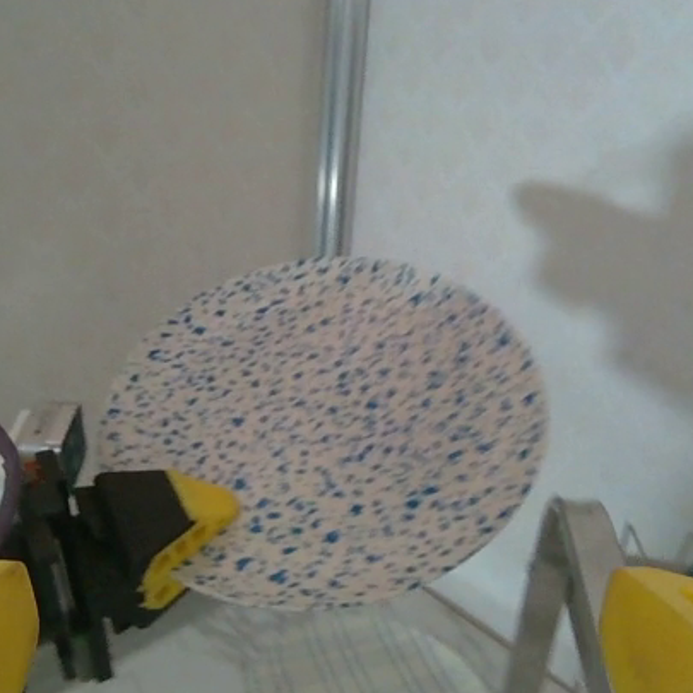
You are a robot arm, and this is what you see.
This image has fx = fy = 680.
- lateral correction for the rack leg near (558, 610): Right by 12.6 cm.
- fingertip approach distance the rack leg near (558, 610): 19.4 cm.
